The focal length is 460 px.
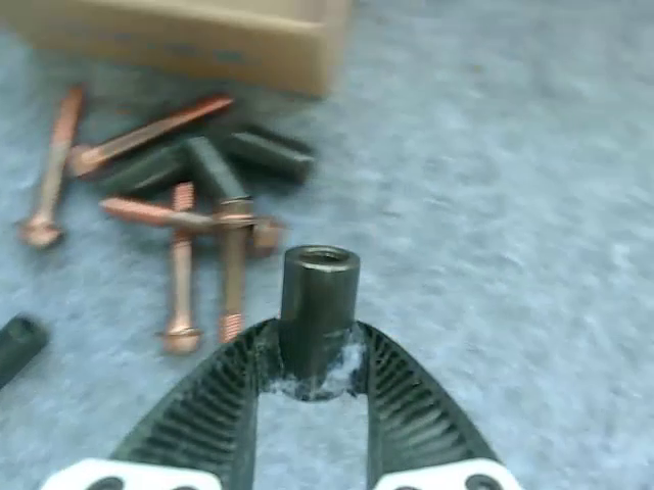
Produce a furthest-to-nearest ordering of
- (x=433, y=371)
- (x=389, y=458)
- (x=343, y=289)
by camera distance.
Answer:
(x=433, y=371)
(x=343, y=289)
(x=389, y=458)

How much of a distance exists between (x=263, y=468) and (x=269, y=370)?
11.1 cm

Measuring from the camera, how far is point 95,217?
0.691 feet

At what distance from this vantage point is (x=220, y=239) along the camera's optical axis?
0.190 m

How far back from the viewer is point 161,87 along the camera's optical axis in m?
0.215

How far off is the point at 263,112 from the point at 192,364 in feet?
0.384

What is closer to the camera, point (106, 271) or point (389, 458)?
point (389, 458)

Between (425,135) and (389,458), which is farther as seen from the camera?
(425,135)

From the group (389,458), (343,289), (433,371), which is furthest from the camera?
(433,371)

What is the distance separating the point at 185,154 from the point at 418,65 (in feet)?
0.363

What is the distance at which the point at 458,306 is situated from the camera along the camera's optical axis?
0.197 meters

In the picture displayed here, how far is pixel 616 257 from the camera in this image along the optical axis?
195 millimetres

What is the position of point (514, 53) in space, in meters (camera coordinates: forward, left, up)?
(0.207, -0.078, 0.086)

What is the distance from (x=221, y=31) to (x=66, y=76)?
10.2 cm

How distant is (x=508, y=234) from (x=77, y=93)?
20.5 cm

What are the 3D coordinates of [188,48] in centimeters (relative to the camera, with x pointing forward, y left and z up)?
(18.3, 5.9, 7.8)

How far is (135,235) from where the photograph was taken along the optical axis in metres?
0.209

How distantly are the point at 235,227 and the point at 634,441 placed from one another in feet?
0.602

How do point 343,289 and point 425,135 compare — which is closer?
point 343,289

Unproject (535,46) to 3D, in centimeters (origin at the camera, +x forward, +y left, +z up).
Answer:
(20.6, -8.8, 8.9)

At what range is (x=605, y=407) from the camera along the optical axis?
0.622 feet

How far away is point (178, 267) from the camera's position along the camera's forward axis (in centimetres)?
19.9

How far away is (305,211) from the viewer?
0.205 metres
